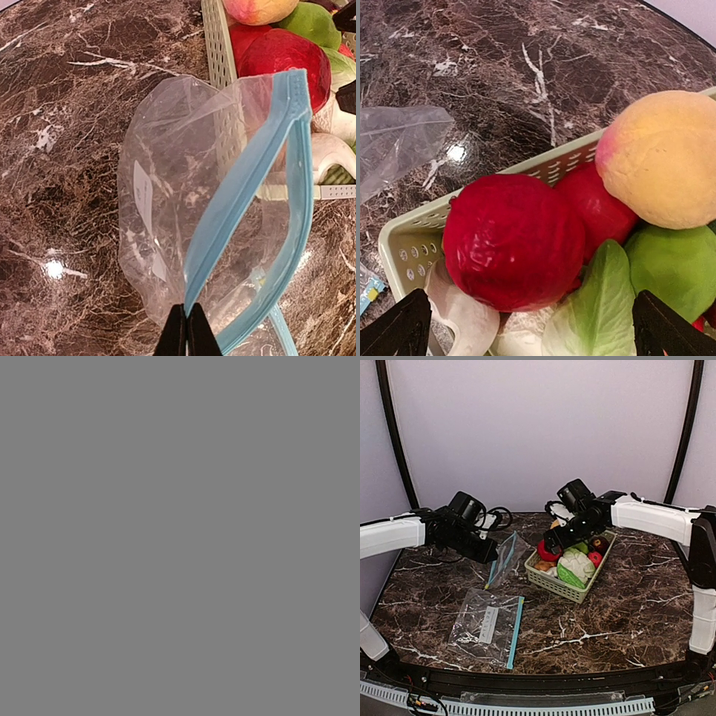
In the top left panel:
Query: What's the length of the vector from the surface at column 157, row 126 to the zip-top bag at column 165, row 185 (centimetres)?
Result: Somewhere around 6.1 centimetres.
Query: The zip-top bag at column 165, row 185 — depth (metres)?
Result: I'd say 0.240 metres.
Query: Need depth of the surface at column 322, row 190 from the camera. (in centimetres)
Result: Roughly 17.3 centimetres from the viewpoint.
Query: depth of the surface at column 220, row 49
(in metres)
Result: I'd estimate 0.215 metres.
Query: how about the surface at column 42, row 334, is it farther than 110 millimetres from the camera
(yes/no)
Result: yes
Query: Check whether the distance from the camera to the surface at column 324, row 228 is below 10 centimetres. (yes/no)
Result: no
